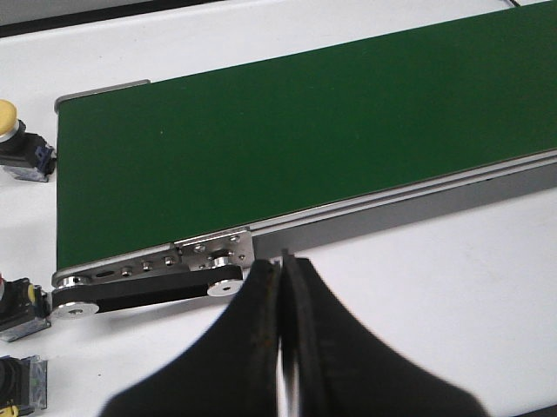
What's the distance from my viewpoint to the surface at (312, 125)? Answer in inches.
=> It's roughly 13.1 inches from the lens.
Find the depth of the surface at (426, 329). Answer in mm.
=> 322 millimeters from the camera.
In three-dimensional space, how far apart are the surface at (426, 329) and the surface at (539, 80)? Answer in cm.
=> Somewhere around 22.0 centimeters.
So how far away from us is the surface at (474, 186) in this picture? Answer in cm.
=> I'd estimate 34.1 centimeters.
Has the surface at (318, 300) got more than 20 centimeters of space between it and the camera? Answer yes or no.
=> no
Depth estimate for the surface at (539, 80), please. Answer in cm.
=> Roughly 34.9 centimeters from the viewpoint.
